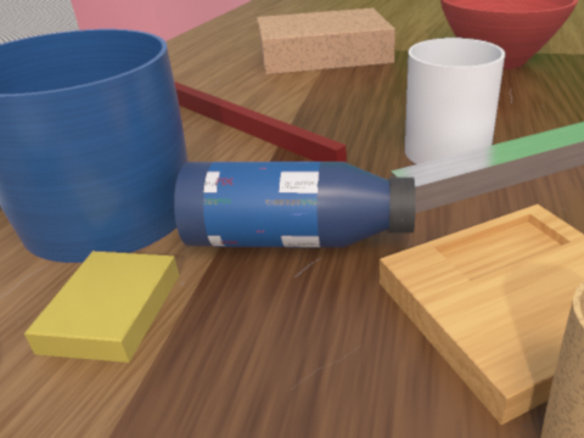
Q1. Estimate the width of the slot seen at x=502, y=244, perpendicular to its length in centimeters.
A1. 2.9

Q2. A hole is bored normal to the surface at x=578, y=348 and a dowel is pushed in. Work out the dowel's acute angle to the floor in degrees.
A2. 1

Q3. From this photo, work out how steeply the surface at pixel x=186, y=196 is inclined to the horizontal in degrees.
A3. 47

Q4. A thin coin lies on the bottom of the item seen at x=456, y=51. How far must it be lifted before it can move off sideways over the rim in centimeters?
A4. 6.6

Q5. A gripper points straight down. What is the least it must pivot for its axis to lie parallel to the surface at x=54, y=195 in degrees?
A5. 2

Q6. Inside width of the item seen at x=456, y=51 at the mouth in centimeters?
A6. 5.8

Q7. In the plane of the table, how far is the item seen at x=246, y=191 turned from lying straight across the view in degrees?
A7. 7

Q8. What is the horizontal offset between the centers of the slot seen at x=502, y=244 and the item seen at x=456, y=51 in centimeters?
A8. 13.3

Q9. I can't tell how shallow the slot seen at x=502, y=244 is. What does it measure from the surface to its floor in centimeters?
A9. 0.5

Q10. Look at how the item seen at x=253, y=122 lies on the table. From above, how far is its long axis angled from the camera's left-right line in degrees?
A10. 46

